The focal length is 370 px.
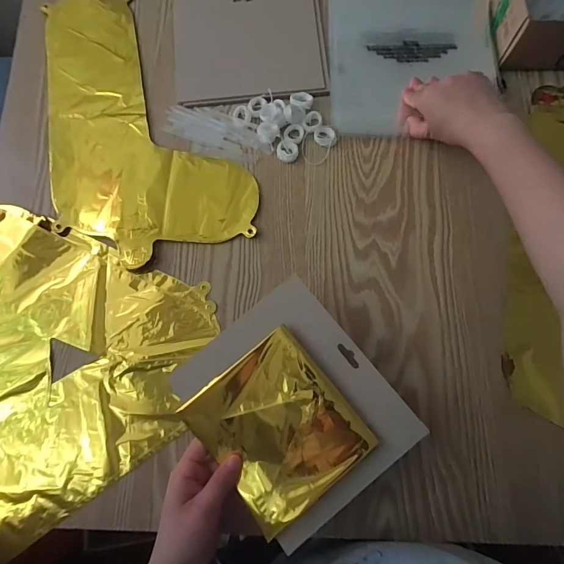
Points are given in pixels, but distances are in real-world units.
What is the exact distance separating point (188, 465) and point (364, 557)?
0.568 ft

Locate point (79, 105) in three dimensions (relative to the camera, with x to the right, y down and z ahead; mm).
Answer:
(-268, -233, 486)

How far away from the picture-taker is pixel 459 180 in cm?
45.3

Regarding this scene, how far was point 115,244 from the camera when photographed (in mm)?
437

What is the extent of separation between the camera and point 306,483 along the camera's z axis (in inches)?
13.03

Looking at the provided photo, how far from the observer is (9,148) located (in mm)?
477

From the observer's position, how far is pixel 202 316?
1.386 ft

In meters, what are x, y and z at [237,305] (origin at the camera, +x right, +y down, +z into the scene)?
(-0.051, 0.027, 0.425)

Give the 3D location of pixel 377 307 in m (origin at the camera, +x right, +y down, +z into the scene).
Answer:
(0.109, 0.030, 0.421)

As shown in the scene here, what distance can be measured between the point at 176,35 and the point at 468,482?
2.150 feet

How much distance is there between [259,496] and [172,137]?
1.389 ft

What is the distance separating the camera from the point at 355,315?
420 mm

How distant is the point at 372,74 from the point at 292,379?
40.1 centimetres

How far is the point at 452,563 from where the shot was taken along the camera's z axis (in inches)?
10.39

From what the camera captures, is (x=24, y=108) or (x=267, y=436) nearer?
(x=267, y=436)

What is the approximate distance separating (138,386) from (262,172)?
290 mm

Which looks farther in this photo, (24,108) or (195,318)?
(24,108)

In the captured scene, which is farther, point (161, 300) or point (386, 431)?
point (161, 300)

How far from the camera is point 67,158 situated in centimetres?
46.9

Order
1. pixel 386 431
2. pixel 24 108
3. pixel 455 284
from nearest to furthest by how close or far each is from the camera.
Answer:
pixel 386 431, pixel 455 284, pixel 24 108

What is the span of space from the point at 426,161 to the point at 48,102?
1.640 ft

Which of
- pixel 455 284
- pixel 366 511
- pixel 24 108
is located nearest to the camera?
pixel 366 511

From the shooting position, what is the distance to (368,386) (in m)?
0.35
